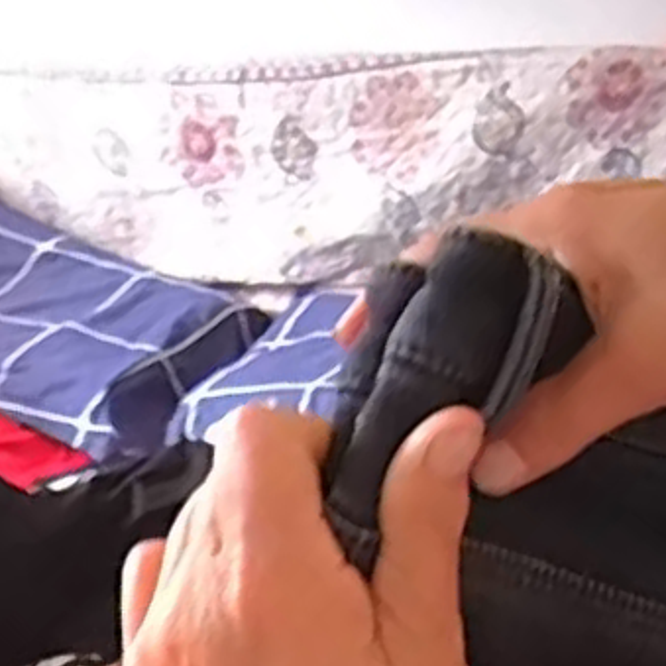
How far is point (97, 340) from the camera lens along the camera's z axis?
1607 millimetres

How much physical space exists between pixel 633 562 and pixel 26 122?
5.347ft

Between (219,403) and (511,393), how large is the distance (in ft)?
3.851

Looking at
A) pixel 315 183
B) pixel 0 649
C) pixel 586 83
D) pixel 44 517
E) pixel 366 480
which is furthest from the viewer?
pixel 315 183

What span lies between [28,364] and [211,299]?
0.828 feet

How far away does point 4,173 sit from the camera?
189.4 cm

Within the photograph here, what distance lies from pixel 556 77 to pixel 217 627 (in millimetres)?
1259

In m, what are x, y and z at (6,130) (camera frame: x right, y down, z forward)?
(-0.469, -0.286, 1.869)

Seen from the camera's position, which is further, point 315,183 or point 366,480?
point 315,183

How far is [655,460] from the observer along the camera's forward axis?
1.078 feet

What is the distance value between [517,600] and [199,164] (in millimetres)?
1466

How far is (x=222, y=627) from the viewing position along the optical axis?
26.2 cm

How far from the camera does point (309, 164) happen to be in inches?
64.70

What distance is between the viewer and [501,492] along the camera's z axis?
1.008 feet

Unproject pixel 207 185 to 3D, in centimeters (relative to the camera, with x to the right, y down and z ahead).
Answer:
(-16.9, -19.8, 172.6)

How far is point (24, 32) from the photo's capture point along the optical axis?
224.7 cm

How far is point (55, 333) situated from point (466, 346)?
4.655 ft

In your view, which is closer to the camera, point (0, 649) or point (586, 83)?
point (0, 649)

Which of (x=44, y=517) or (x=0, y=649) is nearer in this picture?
(x=0, y=649)

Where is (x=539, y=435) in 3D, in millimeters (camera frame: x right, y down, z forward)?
(53, 26, 303)

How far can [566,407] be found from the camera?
301 millimetres

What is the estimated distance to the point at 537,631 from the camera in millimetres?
304

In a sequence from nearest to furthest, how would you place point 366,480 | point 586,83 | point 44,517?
point 366,480
point 44,517
point 586,83
